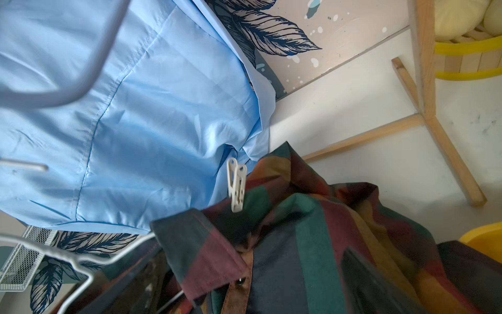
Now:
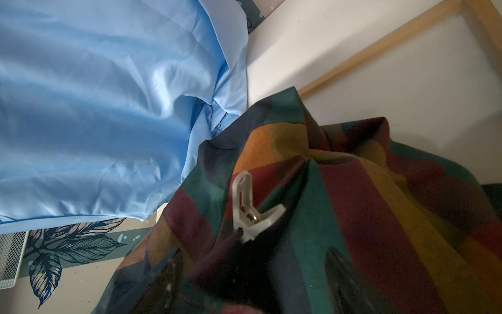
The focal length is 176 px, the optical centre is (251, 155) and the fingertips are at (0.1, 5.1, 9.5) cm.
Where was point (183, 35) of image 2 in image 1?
[237, 106]
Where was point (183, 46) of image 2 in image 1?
[235, 113]
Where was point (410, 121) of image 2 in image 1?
[393, 190]
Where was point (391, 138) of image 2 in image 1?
[380, 201]
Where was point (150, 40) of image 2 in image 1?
[216, 108]
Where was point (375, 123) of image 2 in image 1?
[368, 188]
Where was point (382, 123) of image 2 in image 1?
[375, 189]
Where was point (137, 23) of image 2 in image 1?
[213, 97]
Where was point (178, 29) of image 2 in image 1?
[235, 103]
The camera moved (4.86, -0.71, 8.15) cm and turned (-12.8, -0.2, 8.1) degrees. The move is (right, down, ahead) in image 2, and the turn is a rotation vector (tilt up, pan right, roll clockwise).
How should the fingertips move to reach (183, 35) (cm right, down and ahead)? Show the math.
Match in image 1: (237, 106)
Lens distortion: small
With the camera's turn undone = (237, 106) rotated by (12.8, 0.2, -8.1) degrees = (226, 63)
Shift in x = 226 - 183 = 43 px
Pixels from centre = 226 - 251 = -25 px
Depth = (focal length * move right - pixels from centre * move ahead) / shift = (176 * 4.86 - (-25) * 8.15) / 43 = (855.36 - (-203.75)) / 43 = 1059.11 / 43 = 24.6 cm
Right of the camera ~ -9.7 cm
Down from the camera ~ -15.6 cm
From the fingertips = (right, down, depth) - fingertips = (-9.7, -15.6, 24.6) - (0.1, 5.1, 9.5) = (-9.8, -20.7, 15.1) cm
Would closing now pinch that exact spot? no
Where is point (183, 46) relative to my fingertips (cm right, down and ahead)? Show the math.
Match in image 1: (235, 113)
Lens distortion: small
With the camera's turn undone = (235, 113) rotated by (12.8, 0.2, -8.1) degrees = (225, 71)
Shift in x = 225 - 183 = 42 px
Pixels from centre = 225 - 251 = -26 px
Depth = (focal length * move right - pixels from centre * move ahead) / shift = (176 * 4.86 - (-26) * 8.15) / 42 = (855.36 - (-211.9)) / 42 = 1067.26 / 42 = 25.4 cm
Right of the camera ~ -9.9 cm
Down from the camera ~ -14.5 cm
From the fingertips = (right, down, depth) - fingertips = (-9.9, -14.5, 25.4) - (0.1, 5.1, 9.5) = (-10.0, -19.6, 15.9) cm
Would closing now pinch that exact spot? no
